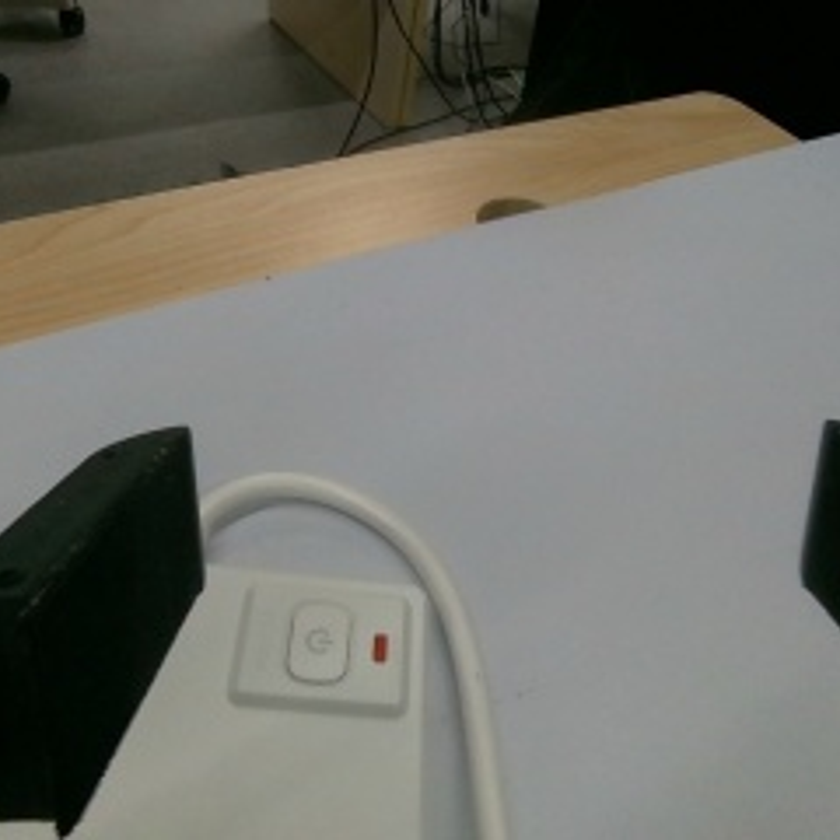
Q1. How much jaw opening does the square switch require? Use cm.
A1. Approximately 3.8cm.

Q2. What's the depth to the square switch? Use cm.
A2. 16.8cm.

